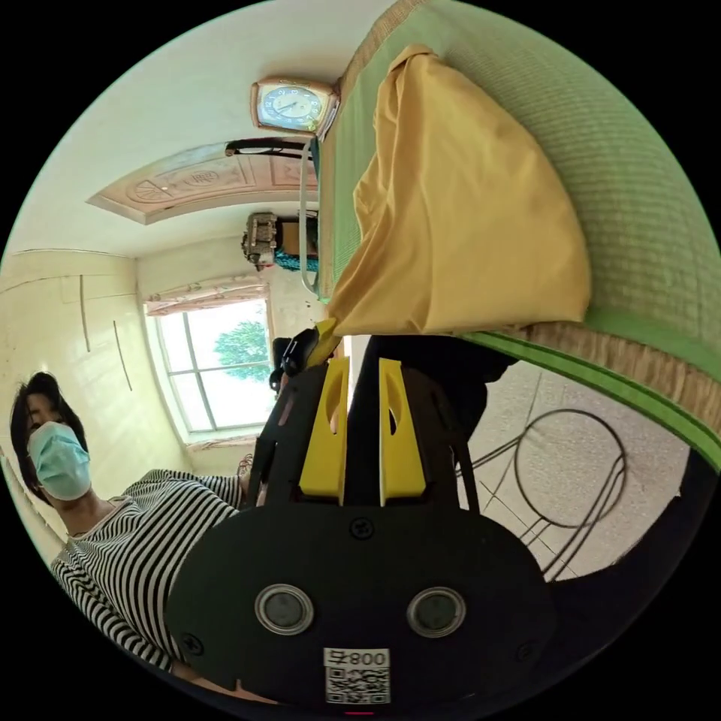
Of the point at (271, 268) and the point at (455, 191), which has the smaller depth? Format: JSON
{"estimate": "point at (455, 191)"}
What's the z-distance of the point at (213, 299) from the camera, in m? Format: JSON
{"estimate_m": 2.51}
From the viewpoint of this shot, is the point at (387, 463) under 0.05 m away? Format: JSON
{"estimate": false}
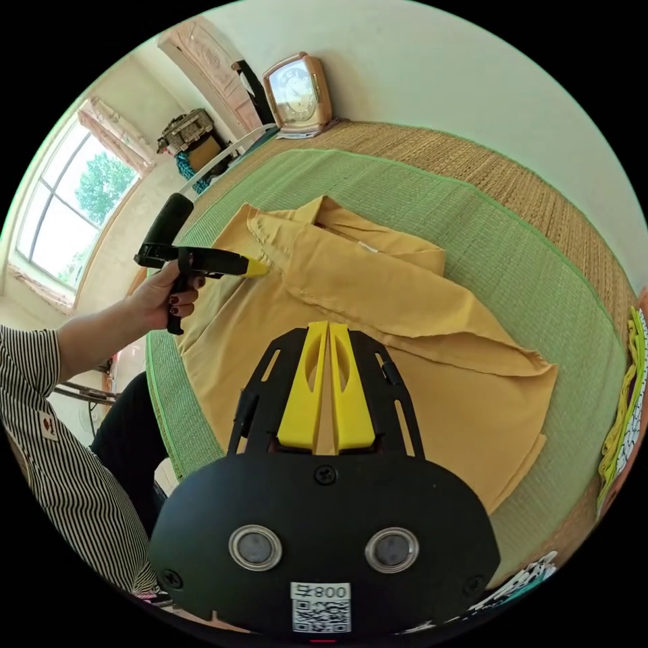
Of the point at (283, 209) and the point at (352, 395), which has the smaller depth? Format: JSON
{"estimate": "point at (352, 395)"}
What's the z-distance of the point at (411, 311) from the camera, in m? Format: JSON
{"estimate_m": 0.19}
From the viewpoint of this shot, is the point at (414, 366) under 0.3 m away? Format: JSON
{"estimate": true}
